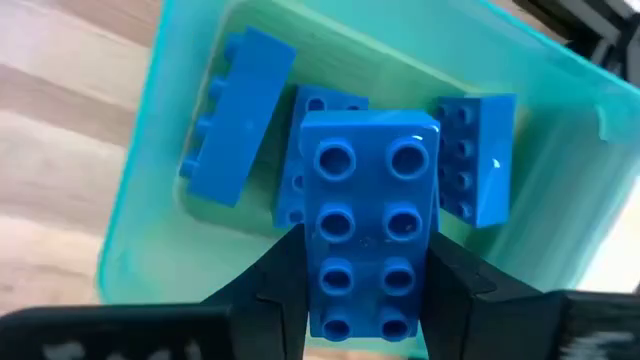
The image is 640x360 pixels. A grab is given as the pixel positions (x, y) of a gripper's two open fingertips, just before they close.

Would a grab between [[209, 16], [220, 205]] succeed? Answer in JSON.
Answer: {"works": true}

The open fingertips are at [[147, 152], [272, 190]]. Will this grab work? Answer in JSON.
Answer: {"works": true}

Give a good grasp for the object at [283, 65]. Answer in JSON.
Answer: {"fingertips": [[180, 92], [283, 133]]}

